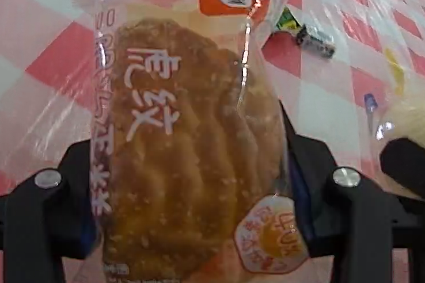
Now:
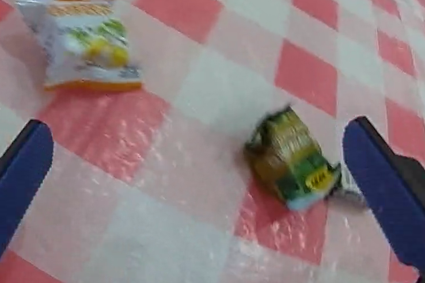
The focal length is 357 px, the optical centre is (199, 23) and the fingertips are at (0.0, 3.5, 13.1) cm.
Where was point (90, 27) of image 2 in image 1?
out of view
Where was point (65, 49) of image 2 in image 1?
out of view
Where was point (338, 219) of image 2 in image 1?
[312, 60]
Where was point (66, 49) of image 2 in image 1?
out of view
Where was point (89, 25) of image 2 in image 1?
out of view
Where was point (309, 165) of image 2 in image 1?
[284, 18]
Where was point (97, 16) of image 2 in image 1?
out of view
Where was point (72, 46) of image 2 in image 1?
out of view
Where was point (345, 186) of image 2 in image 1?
[310, 33]
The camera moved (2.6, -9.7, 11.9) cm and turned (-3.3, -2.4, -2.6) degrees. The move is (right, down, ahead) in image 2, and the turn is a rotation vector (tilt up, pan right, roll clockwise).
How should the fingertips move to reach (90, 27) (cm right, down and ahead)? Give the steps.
Match in image 1: out of view, so can't triangulate
Depth ≈ 17.3 cm
Right of the camera ≈ -5.5 cm
Down from the camera ≈ 0.2 cm
Offset = (right, down, depth) - fingertips = (-5.5, 0.2, 17.3) - (0.0, 3.5, 13.1) = (-5.5, -3.3, 4.2) cm
Would the fingertips close on that exact spot? no
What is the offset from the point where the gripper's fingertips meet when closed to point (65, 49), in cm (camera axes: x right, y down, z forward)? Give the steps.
Match in image 1: out of view, so can't triangulate
Depth ≈ 15.7 cm
Right of the camera ≈ -6.2 cm
Down from the camera ≈ 1.2 cm
Offset = (right, down, depth) - fingertips = (-6.2, 1.2, 15.7) - (0.0, 3.5, 13.1) = (-6.2, -2.3, 2.6) cm
Would the fingertips close on that exact spot? no
